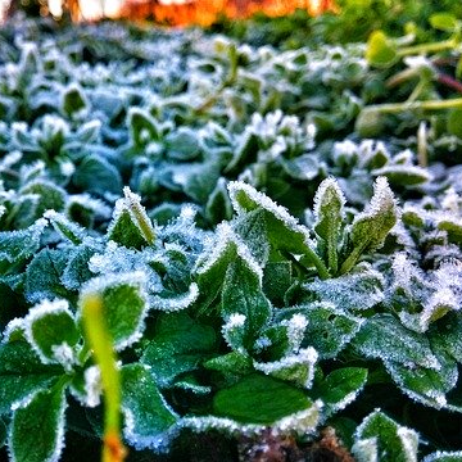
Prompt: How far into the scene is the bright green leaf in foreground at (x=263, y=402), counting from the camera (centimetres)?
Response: 17.8 cm

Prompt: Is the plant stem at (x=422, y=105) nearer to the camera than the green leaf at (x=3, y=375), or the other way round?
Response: the green leaf

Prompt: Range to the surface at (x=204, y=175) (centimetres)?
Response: 27.7 cm

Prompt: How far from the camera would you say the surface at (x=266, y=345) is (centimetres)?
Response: 18.6 cm

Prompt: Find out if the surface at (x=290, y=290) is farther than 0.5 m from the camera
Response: no

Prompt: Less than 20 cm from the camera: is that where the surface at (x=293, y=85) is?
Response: no

